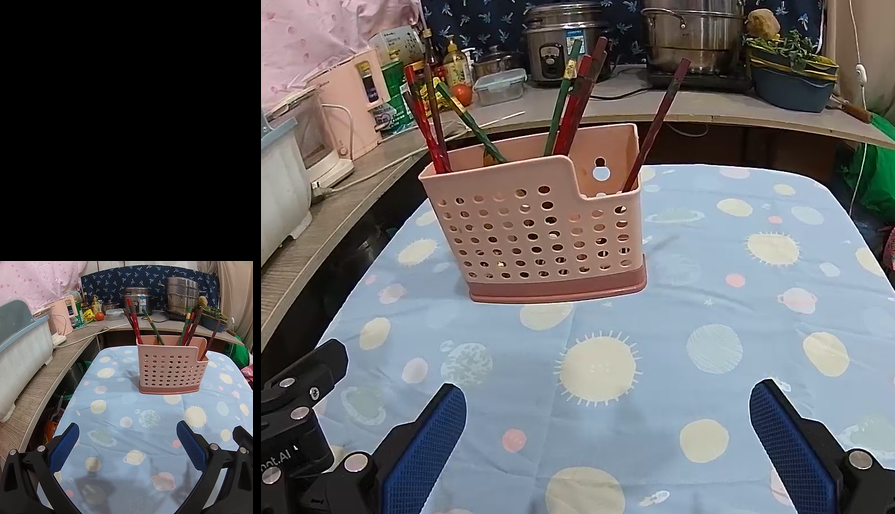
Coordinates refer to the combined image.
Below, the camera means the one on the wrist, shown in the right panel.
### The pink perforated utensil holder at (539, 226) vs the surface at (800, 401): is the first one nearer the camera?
No

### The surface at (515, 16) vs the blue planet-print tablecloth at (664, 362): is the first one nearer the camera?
No

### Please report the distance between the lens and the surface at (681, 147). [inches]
31.5 in

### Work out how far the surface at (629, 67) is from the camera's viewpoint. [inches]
44.0 in

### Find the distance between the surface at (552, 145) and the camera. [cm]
30.1 cm

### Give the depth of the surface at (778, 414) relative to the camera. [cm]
8.2 cm

